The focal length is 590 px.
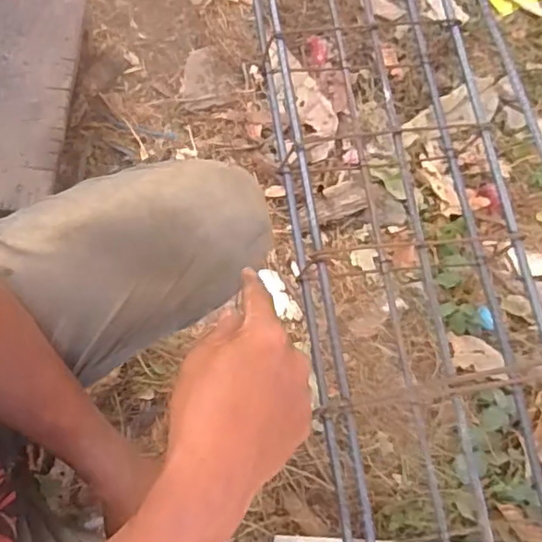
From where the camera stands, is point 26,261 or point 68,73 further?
point 68,73

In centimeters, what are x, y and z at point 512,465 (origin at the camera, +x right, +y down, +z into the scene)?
(29.5, 24.2, 79.5)

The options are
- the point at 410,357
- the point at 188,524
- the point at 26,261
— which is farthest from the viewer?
the point at 410,357

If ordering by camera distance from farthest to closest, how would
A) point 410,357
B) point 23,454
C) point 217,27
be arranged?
point 217,27 → point 410,357 → point 23,454

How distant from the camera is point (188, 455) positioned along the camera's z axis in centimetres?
33.5

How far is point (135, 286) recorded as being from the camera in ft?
1.518

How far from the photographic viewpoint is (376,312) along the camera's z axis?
84.8cm

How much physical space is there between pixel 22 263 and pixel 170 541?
25.5 cm

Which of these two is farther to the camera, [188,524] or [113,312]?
[113,312]

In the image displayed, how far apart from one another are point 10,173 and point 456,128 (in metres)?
0.670

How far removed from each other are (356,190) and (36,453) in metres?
0.560

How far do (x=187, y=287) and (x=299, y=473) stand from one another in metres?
0.397

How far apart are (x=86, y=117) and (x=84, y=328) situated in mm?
462

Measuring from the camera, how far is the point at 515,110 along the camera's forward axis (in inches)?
39.11

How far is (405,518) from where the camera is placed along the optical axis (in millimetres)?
768

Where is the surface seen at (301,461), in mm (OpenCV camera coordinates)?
(35, 242, 770)

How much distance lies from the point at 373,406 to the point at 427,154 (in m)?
0.400

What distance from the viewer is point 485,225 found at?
0.931m

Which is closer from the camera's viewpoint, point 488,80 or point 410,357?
point 410,357

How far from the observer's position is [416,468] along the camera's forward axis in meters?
0.783

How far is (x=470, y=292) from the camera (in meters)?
0.895

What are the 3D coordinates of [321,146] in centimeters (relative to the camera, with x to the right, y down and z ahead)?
(7.1, -18.9, 91.2)

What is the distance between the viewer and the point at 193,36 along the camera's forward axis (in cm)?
92.5
